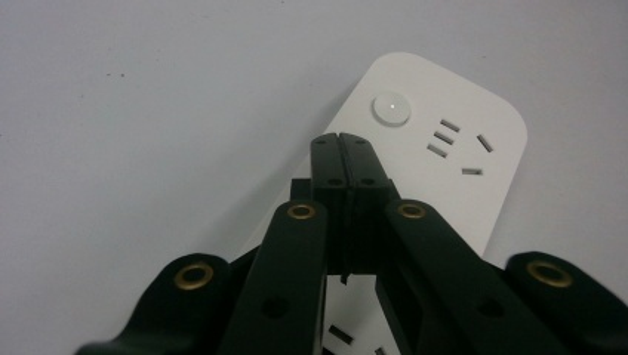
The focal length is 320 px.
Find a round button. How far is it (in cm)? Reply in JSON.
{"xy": [391, 105], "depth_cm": 12.5}
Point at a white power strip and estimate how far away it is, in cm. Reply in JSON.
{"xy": [443, 129], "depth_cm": 12.5}
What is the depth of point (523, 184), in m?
0.151
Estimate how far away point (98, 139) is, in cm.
14.8
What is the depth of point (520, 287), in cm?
6.0
